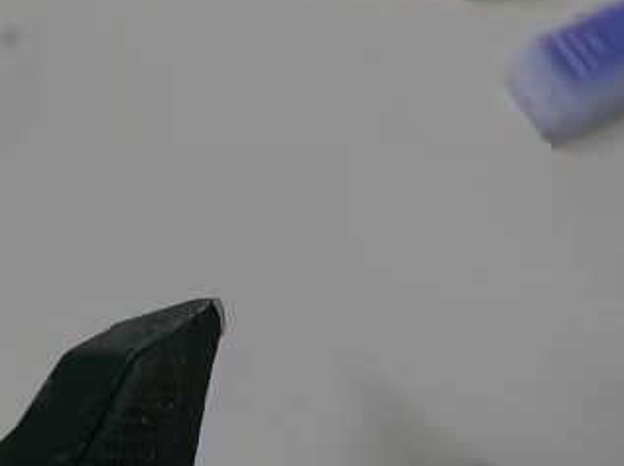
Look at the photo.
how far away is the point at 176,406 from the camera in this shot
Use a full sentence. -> Seen from the camera, the point at 176,406 lies at a depth of 8.8 centimetres.
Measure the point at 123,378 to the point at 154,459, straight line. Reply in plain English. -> Straight-line distance, the point at 123,378 to the point at 154,459: 1.1 centimetres.
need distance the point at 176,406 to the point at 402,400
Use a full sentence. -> As the crow flies, the point at 176,406 to the point at 402,400 is 7.8 centimetres.
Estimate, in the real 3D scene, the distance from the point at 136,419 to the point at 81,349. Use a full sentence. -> Measured point to point, the point at 136,419 and the point at 81,349 are 0.9 centimetres apart.
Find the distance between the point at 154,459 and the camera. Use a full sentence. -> The point at 154,459 appears at a camera distance of 8.0 centimetres.
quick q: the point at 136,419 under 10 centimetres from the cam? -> Yes.
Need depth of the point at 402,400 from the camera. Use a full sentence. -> Judging by eye, the point at 402,400 is 15.7 centimetres from the camera.
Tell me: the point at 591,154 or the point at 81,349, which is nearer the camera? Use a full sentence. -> Of the point at 591,154 and the point at 81,349, the lower depth value goes to the point at 81,349.
